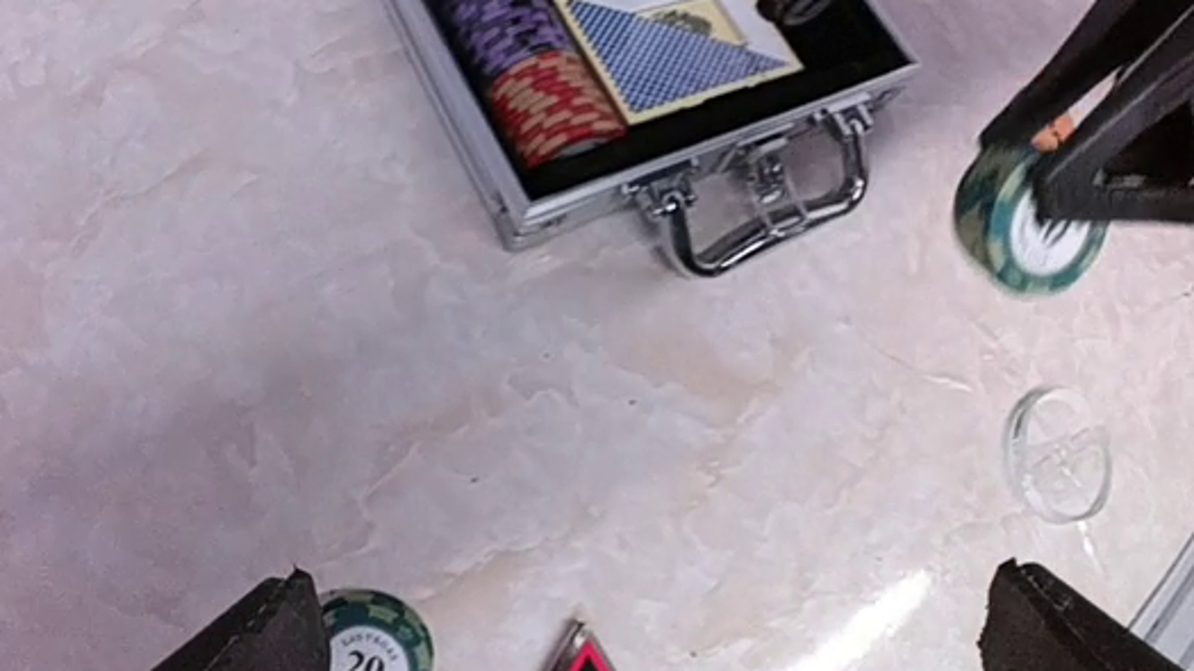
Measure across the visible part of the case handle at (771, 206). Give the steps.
Real span ≈ 3.6 cm
Edge pixels: (751, 154), (784, 239)
Span in pixels = √((784 - 751)² + (239 - 154)²) = 91 px
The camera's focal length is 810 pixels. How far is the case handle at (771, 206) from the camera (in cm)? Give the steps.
Distance = focal length · real span / span in pixels = 810 · 3.6 / 91 = 32.0 cm
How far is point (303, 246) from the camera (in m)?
0.265
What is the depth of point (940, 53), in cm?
41.2
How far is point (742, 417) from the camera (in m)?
0.287
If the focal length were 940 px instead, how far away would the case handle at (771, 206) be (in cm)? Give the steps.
Distance = focal length · real span / span in pixels = 940 · 3.6 / 91 = 37.2 cm
